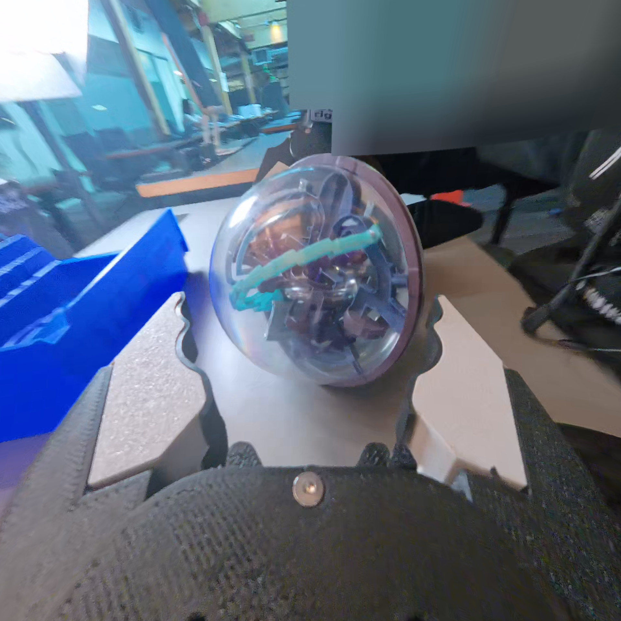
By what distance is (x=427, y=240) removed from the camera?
38.0cm

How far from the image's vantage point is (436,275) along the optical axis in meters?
0.330

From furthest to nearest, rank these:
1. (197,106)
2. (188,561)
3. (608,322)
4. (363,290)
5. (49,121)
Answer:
(49,121) > (197,106) > (608,322) > (363,290) > (188,561)

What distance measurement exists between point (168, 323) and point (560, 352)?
29.3 cm

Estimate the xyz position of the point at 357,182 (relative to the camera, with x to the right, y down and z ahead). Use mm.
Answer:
(25, -69, 141)

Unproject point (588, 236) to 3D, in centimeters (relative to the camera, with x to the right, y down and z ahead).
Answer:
(24.4, -6.5, 22.9)

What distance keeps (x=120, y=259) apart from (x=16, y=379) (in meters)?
0.120

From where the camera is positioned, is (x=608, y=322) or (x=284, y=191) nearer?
(x=284, y=191)

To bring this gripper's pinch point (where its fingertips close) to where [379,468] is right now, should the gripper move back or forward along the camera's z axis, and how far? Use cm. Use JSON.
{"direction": "back", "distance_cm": 9.7}

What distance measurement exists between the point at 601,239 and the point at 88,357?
0.397 m

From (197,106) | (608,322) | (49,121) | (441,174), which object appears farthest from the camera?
(49,121)

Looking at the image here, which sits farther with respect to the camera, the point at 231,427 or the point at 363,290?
the point at 231,427

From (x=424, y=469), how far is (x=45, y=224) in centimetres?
57.7

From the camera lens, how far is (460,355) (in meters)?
0.087

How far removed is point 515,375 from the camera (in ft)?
0.263

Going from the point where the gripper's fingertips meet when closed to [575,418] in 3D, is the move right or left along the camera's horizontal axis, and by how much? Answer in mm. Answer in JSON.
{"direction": "right", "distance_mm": 182}

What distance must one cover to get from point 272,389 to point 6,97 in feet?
2.496

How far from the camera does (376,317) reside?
13.9cm

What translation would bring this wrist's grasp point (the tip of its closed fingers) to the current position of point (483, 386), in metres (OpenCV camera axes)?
(0.051, 0.037, -0.076)

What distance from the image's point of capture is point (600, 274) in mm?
197

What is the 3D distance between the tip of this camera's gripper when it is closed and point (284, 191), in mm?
56

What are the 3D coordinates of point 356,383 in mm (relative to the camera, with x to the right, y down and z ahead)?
(27, 44, 156)

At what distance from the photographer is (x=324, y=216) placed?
0.139 m

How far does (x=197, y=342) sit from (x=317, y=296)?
0.207m

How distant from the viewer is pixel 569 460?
0.194 ft

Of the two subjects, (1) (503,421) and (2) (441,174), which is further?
(2) (441,174)

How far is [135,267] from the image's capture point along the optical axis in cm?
27.4
